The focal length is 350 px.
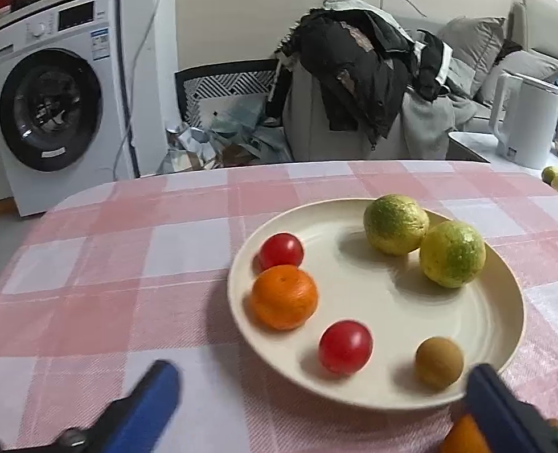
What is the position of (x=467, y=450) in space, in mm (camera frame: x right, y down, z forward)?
(89, 107, 125)

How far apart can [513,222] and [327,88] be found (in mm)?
958

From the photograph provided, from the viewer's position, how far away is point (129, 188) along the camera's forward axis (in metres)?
0.452

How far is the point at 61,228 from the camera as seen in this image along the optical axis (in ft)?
1.219

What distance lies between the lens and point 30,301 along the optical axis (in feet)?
0.873

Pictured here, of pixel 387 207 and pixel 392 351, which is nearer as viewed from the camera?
pixel 392 351

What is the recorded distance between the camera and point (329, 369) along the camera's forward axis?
194 millimetres

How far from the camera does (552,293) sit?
0.250 meters

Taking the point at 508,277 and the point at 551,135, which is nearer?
the point at 508,277

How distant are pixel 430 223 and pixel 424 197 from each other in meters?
0.107

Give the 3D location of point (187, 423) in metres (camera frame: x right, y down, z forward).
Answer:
(-0.058, 0.114, 0.179)

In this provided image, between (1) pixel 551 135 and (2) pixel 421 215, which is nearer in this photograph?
(2) pixel 421 215

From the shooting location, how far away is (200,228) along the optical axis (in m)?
0.355

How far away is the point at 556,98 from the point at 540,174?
0.737 ft

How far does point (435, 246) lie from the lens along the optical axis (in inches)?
9.75

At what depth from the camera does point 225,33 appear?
5.319 feet

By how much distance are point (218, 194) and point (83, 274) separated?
186 mm

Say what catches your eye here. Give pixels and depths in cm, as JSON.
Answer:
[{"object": "cream plate", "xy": [475, 317], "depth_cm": 23.0}, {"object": "brown longan", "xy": [439, 362], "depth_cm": 17.8}]
